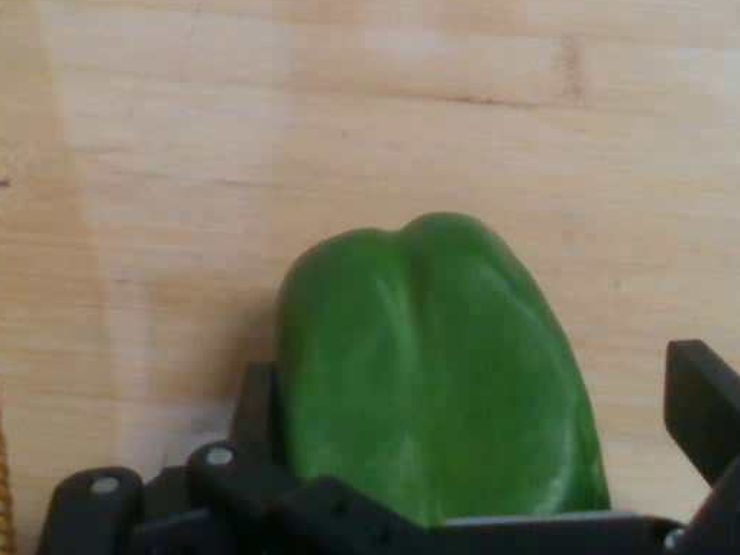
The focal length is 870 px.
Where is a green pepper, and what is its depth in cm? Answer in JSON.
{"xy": [438, 364], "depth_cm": 17.1}
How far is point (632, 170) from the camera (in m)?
0.251
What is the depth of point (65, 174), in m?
0.248
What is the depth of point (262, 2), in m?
0.272
